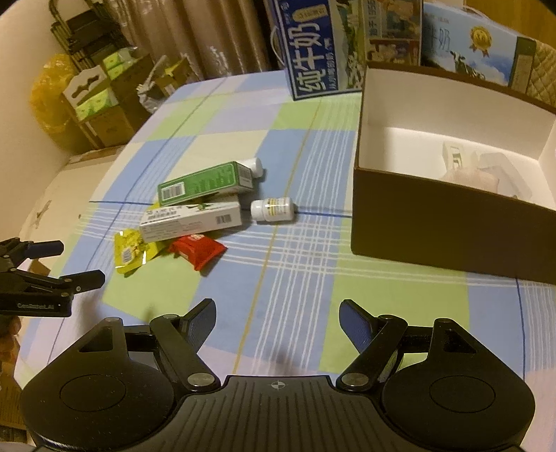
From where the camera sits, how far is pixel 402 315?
0.732ft

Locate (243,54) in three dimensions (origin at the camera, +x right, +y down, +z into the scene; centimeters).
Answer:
(-20.8, -105.0, 135.3)

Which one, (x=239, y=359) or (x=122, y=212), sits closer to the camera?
(x=239, y=359)

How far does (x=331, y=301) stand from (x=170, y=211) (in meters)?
0.218

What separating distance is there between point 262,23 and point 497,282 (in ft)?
5.282

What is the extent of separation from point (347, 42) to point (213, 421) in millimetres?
530

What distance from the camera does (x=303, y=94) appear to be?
1.568 ft

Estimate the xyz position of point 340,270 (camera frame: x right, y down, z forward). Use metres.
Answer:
(0.065, 0.046, 0.266)

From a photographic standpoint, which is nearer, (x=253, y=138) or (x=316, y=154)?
(x=316, y=154)

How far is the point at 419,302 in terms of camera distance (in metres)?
0.226

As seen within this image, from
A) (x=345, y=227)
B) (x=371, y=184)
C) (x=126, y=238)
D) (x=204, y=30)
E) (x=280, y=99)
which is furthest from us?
(x=204, y=30)

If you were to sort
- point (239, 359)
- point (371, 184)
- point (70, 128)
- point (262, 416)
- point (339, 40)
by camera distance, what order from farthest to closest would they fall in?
1. point (70, 128)
2. point (339, 40)
3. point (239, 359)
4. point (371, 184)
5. point (262, 416)

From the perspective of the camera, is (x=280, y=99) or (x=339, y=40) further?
(x=280, y=99)

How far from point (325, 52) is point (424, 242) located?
15.20 inches

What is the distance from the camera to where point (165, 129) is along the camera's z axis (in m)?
0.533

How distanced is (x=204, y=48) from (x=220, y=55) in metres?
0.129

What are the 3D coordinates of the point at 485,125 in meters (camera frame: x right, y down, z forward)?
(0.330, -0.167, 0.301)

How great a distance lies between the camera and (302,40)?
1.257 feet

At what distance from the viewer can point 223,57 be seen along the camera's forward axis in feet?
4.765

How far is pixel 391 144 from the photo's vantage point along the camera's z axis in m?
0.362

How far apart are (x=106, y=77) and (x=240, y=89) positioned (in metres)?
1.214

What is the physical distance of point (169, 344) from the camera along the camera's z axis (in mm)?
71

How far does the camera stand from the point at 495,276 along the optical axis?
21.6 cm
